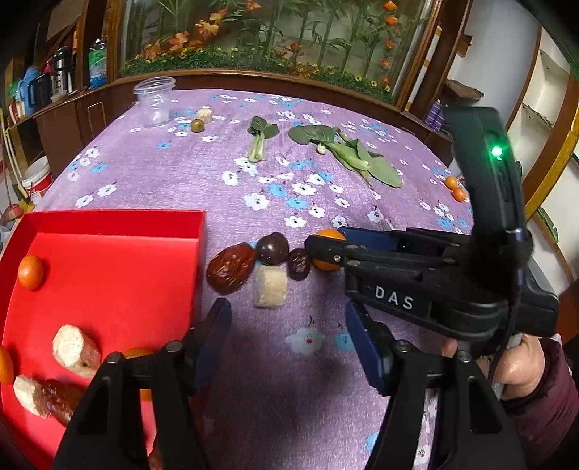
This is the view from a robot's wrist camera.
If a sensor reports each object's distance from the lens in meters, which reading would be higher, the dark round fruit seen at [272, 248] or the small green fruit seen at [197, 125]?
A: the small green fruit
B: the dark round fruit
A
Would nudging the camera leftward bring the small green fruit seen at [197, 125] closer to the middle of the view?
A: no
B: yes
B
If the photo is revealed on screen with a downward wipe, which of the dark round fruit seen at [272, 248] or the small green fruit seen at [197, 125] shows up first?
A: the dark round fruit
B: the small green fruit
B
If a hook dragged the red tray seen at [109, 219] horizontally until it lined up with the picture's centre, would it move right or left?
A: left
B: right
B
